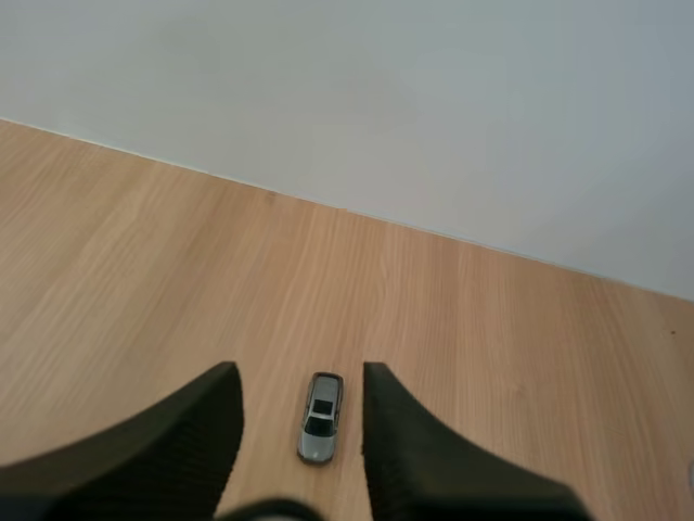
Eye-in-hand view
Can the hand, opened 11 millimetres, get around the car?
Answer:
No
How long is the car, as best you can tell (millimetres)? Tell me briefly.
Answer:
It's 63 millimetres long.
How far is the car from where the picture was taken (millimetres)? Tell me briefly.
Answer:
Estimated at 313 millimetres.
